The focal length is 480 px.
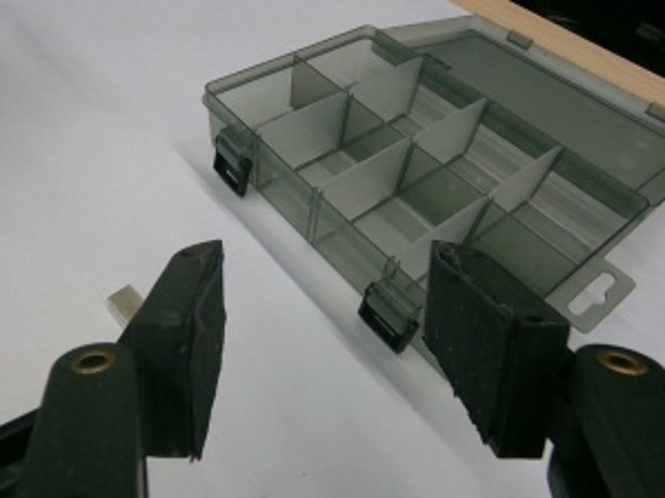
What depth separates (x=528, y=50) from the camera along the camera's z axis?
0.393 metres

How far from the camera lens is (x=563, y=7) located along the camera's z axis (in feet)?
6.175

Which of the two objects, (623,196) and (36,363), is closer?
(36,363)

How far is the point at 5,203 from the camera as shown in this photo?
0.240 meters

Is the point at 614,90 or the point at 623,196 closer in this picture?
the point at 623,196

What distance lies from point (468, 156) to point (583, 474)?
0.265m

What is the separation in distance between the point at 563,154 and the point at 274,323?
6.89 inches

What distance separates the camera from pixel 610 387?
6.6 cm

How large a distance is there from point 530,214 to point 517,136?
45mm

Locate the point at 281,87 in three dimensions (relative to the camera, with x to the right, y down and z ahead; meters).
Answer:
(-0.032, -0.100, 0.299)

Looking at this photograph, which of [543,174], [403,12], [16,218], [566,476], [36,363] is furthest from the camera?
[403,12]

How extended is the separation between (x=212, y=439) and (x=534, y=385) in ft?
0.482

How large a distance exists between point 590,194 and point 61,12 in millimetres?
394

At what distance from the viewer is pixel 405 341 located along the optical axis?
0.211 metres

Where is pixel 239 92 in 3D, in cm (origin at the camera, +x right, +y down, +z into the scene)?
(-5.4, -9.0, 27.4)

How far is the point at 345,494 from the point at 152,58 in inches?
12.17

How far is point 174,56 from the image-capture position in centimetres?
34.2

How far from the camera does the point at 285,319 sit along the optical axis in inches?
8.86

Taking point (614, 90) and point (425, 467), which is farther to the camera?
point (614, 90)

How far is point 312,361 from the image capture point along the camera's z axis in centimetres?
21.4

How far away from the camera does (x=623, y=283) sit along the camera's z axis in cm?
22.1

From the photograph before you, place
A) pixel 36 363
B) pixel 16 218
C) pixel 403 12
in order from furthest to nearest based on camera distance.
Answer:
pixel 403 12
pixel 16 218
pixel 36 363

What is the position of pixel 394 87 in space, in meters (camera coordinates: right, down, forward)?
(0.037, -0.099, 0.302)
